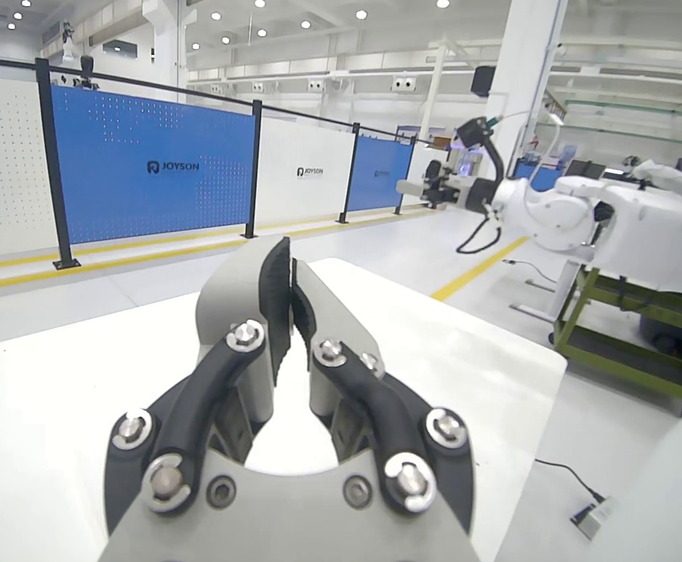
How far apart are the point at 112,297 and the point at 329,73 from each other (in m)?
6.122

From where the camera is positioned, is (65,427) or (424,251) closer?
(65,427)

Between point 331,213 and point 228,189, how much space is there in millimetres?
1450

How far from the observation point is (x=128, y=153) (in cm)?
181.2

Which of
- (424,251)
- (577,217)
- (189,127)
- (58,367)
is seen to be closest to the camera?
(58,367)

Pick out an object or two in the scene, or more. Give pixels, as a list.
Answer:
- green cart (633, 325)

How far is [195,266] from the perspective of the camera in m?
2.043

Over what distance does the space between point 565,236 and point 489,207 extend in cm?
11.0

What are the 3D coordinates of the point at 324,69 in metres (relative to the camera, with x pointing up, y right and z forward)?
(4.125, -0.298, 5.992)

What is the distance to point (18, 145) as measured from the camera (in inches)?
53.92

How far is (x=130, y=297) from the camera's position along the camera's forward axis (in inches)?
62.41

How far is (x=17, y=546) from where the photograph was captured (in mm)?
206

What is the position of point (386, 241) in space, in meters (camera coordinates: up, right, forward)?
(0.412, 0.471, 3.393)

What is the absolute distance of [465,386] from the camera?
0.526 meters

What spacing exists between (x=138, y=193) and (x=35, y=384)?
2.000 meters

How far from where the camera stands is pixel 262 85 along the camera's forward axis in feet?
20.501

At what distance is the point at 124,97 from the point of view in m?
1.685

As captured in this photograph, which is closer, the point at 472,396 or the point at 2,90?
the point at 472,396
